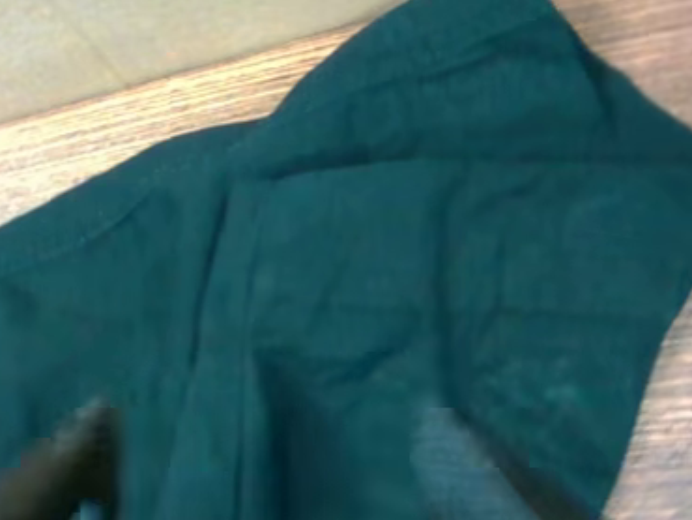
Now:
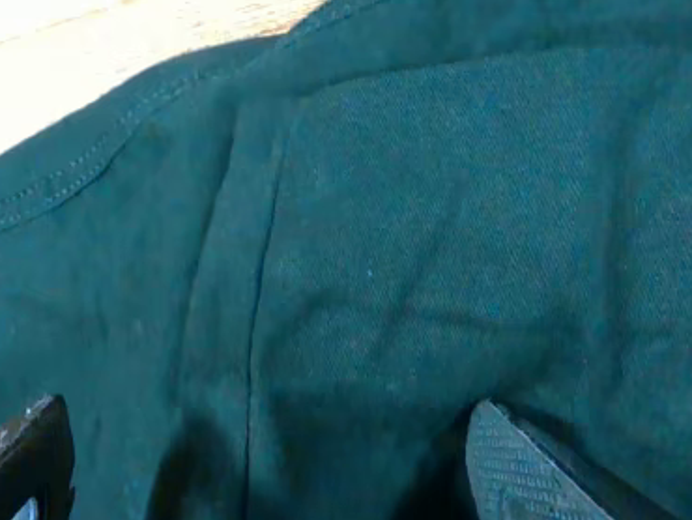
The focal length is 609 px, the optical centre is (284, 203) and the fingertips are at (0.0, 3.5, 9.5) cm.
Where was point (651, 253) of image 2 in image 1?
[458, 269]
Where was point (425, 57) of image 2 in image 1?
[339, 146]
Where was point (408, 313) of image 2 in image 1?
[329, 306]
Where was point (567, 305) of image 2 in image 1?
[415, 299]
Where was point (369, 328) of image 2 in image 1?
[305, 314]
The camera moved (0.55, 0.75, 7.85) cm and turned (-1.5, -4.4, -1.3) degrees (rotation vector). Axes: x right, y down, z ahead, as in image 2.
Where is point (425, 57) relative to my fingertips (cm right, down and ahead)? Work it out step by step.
Match in image 1: (339, 146)
Lens distortion: small
Corrected for the turn = (339, 146) rotated by (1.5, 4.4, 1.3) degrees = (388, 131)
Parallax in y = 131 - 57 = 74 px
Pixels from centre = 131 - 203 = -72 px
Depth = (focal length × move down - pixels from centre × move ahead) / parallax = (609 × 0.75 - (-72) × 7.85) / 74 = (456.75 - (-565.2)) / 74 = 1021.95 / 74 = 13.8 cm
Right of the camera = (x - centre x) × depth / focal length = (425 - 284) × 13.8 / 609 = 3.2 cm
Down from the camera = (y - centre y) × depth / focal length = (57 - 203) × 13.8 / 609 = -3.3 cm
From the fingertips = (right, down, depth) - fingertips = (3.2, -3.3, 13.8) - (0.0, 3.5, 9.5) = (3.2, -6.8, 4.3) cm
Between the fingers? no
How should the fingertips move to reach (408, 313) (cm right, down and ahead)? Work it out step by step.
Match in image 1: (329, 306)
Lens distortion: small
Corrected for the turn = (329, 306) rotated by (1.5, 4.4, 1.3) degrees = (374, 292)
Parallax in x = 374 - 408 = -34 px
Pixels from centre = 374 - 284 = 90 px
Depth = (focal length × move right - pixels from centre × move ahead) / parallax = (609 × 0.55 - 90 × 7.85) / (-34) = (334.95 - 706.5) / (-34) = -371.55 / (-34) = 10.9 cm
Right of the camera = (x - centre x) × depth / focal length = (408 - 284) × 10.9 / 609 = 2.2 cm
Down from the camera = (y - centre y) × depth / focal length = (313 - 203) × 10.9 / 609 = 2.0 cm
From the fingertips = (right, down, depth) - fingertips = (2.2, 2.0, 10.9) - (0.0, 3.5, 9.5) = (2.2, -1.5, 1.4) cm
Between the fingers? no
